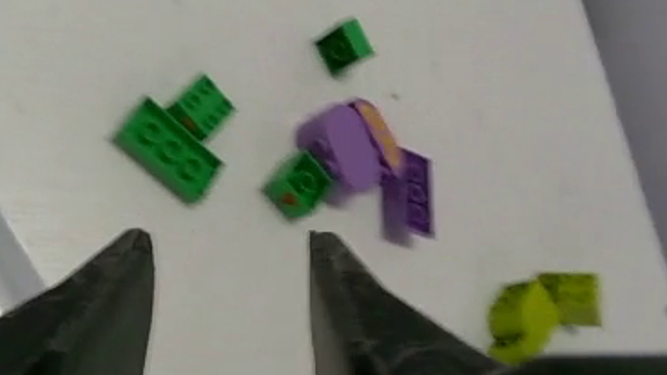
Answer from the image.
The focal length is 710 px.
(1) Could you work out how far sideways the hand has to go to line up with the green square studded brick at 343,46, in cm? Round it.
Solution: Right by 7 cm
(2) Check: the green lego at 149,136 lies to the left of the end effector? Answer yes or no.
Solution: Yes
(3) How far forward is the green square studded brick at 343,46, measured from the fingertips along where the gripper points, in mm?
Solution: 318 mm
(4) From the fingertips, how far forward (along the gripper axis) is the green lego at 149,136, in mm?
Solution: 195 mm
